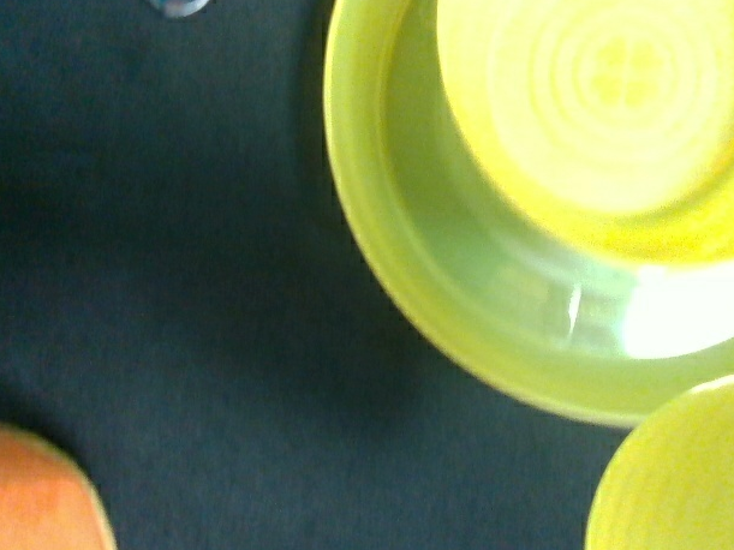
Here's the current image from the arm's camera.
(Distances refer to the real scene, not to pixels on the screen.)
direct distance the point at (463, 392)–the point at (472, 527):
4.2 cm
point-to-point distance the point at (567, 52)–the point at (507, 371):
9.9 cm
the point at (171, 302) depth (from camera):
23.2 cm
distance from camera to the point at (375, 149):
22.7 cm
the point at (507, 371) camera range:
21.5 cm
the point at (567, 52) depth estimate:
22.4 cm
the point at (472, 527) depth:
23.0 cm
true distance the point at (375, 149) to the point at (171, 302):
8.1 cm
